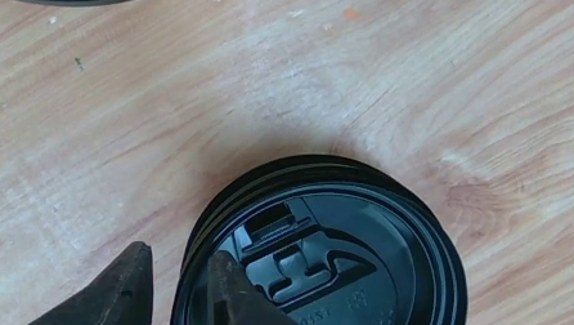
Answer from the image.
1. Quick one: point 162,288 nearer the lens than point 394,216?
No
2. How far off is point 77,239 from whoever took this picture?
Depth: 0.199 m.
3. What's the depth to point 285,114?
Looks like 0.202 m.
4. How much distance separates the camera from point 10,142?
About 0.188 m.
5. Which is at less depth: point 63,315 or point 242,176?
Going with point 63,315.
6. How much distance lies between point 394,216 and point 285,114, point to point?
Somewhere around 0.054 m.
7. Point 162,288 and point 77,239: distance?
roughly 0.038 m
